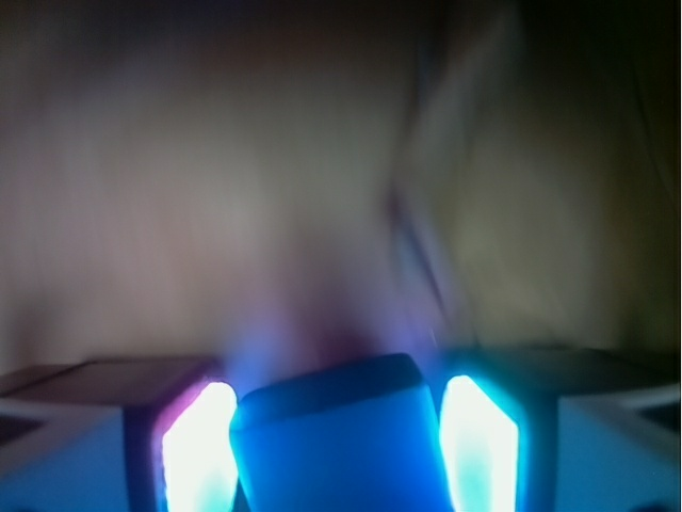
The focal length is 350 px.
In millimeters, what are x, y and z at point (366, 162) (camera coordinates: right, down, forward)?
(12, -27, 97)

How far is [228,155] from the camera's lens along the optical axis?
96 mm

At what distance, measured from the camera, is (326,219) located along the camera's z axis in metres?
0.097

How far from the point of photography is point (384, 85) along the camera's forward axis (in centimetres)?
9.7

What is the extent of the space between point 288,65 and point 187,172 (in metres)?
0.041

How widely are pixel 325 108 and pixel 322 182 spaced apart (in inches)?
0.82

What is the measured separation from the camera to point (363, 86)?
0.097 meters

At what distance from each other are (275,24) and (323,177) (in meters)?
0.045

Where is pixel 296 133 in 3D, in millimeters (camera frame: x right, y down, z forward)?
(-7, -35, 96)

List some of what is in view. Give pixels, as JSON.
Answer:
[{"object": "blue block", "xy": [341, 442]}]

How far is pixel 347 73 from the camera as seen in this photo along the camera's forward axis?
3.79 inches

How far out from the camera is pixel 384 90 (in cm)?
9.7

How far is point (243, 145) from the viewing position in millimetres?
96

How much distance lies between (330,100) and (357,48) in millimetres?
17

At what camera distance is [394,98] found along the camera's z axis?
9.7cm
